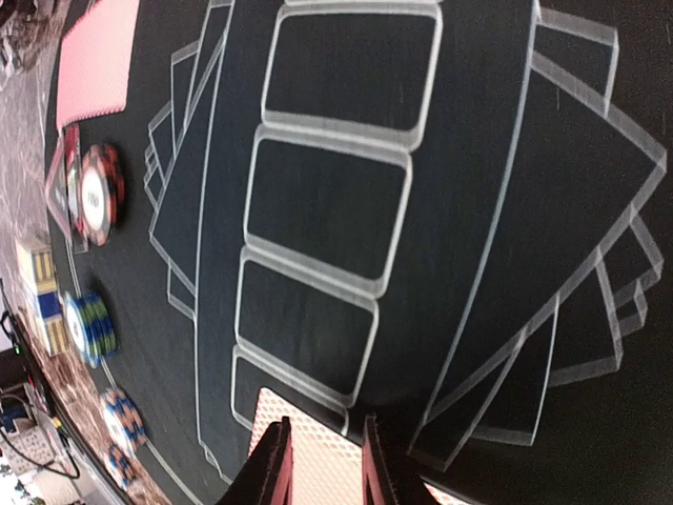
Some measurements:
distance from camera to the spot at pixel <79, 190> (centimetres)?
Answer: 14.7 cm
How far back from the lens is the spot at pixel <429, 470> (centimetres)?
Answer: 8.7 cm
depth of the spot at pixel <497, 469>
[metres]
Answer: 0.076 m
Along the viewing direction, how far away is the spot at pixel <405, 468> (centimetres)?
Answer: 6.7 cm
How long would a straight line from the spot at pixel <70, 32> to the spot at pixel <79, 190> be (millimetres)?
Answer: 119 mm
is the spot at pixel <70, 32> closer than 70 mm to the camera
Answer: no
